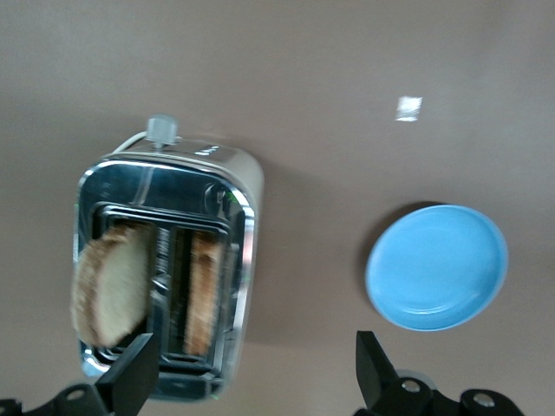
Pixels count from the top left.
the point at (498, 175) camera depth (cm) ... 45.9
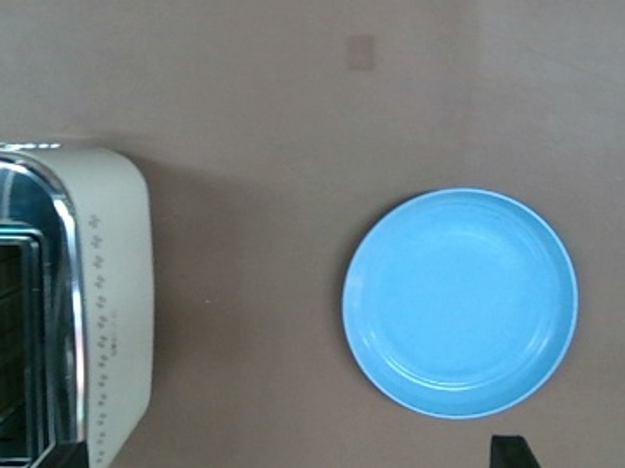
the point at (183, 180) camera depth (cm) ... 57.6
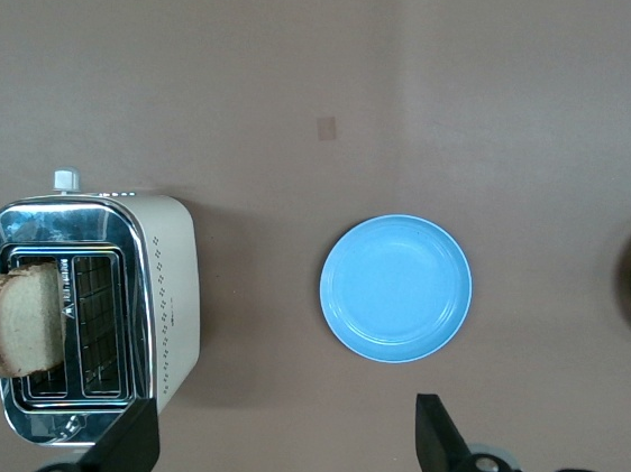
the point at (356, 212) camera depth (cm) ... 57.6
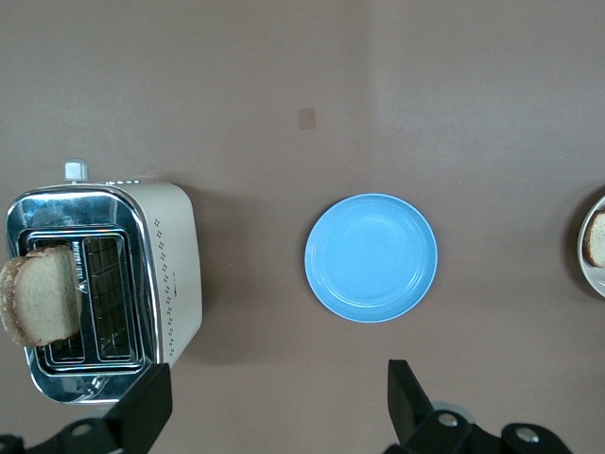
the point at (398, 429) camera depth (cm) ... 13.3
